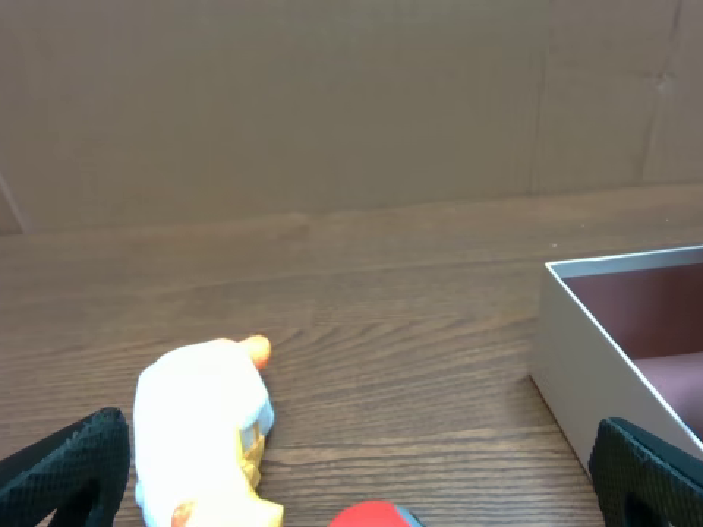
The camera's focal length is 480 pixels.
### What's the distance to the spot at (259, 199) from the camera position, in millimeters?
~609 mm

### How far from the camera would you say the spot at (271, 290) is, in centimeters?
~47 cm

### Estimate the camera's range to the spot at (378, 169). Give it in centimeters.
~59 cm

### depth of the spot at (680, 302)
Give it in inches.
~12 in

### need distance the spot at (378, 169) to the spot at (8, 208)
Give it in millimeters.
~470 mm

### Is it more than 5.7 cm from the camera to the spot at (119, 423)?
Yes

